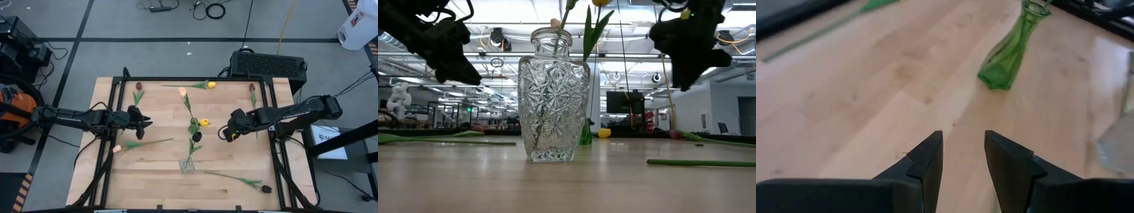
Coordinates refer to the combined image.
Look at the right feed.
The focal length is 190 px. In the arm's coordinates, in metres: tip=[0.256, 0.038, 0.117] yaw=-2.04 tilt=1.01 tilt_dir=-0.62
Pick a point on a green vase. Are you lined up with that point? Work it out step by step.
Green vase: at (1010, 50)
Where the gripper would land if lowered vertically: (929, 194)
Error right in the image: about 0.095 m
Error up in the image: about 0.179 m
Image right, in the arm's axes = (cos(yaw), sin(yaw)) = (cos(-2.04), sin(-2.04)) = (-0.452, -0.892)
Image up, in the arm's axes = (-sin(yaw), cos(yaw)) = (0.892, -0.452)
Move = error right * image right + error up * image up = 0.095 * (-0.452, -0.892) + 0.179 * (0.892, -0.452) = (0.117, -0.166) m
Goal = tip + move = (0.256, 0.038) + (0.117, -0.166) = (0.373, -0.128) m
Length of the move = sqrt(0.117^2 + (-0.166)^2) = 0.203 m
Lined up (within 0.02 m)? 0.203 >= 0.02, so no
